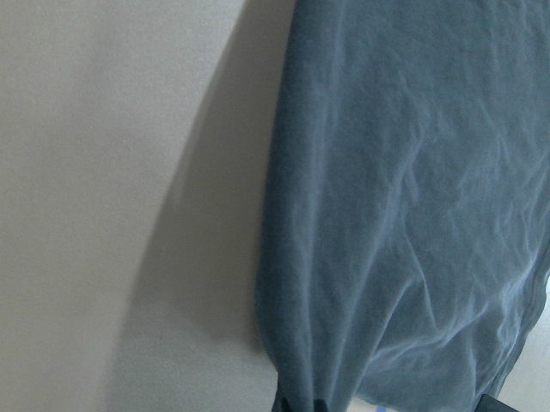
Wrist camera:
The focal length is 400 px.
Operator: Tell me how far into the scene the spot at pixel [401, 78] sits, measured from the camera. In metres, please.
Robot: 0.210
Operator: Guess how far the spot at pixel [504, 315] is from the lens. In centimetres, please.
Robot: 32.1
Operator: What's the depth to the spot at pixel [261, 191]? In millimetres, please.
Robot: 178
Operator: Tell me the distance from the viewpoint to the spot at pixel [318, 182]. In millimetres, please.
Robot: 185
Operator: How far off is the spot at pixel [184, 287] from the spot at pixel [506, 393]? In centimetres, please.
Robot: 34.6
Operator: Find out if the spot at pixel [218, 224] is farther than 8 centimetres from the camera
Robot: Yes.
